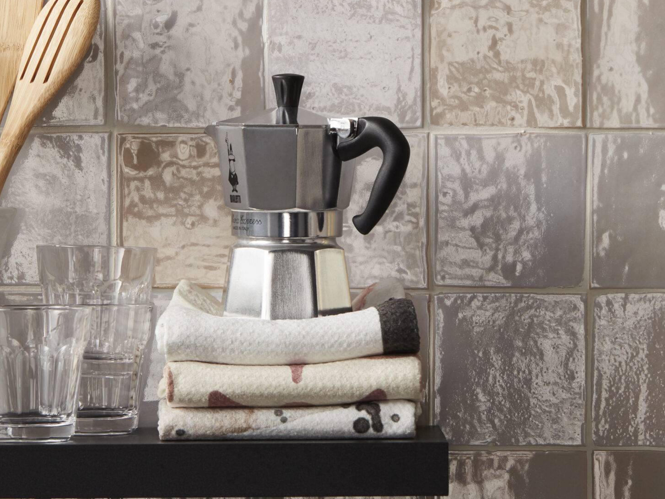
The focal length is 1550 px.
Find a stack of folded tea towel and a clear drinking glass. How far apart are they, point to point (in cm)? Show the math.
Stack of folded tea towel: pixel (289, 371), depth ≈ 93.9 cm
Clear drinking glass: pixel (28, 368), depth ≈ 94.3 cm
Gap across the image ≈ 15.8 cm
Depth gap = 94.3 - 93.9 = 0.4 cm
Straight-line distance = √(gap across the image² + depth gap²) = √(15.8² + 0.4²) = 15.8 cm
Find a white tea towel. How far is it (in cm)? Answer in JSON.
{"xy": [281, 338], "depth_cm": 94.4}
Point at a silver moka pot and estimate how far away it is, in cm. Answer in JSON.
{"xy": [298, 202], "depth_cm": 100.0}
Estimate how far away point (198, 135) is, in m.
1.112
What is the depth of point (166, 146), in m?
1.113
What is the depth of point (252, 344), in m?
0.944
